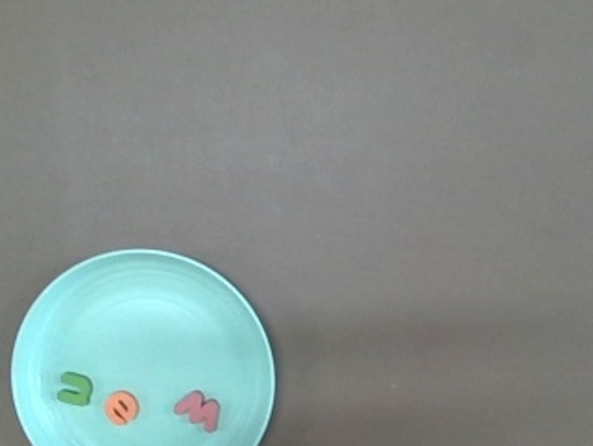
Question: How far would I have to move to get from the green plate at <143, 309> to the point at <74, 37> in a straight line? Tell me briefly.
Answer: The 3D distance between the green plate at <143, 309> and the point at <74, 37> comes to 8.2 inches.

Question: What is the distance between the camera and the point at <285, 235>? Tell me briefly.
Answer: From the viewpoint of this photo, the point at <285, 235> is 21.7 inches away.

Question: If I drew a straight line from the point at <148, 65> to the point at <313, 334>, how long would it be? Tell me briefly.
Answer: The distance from the point at <148, 65> to the point at <313, 334> is 9.3 inches.

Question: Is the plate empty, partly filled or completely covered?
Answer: Partly filled, mostly bare

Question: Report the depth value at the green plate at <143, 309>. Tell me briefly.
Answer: The camera sees the green plate at <143, 309> at a depth of 21.5 inches.

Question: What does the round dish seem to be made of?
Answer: It seems to be made of smooth plastic or glazed ceramic.

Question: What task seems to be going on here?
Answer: Small letter-shaped pieces seem to be being placed on or picked up from a plate.

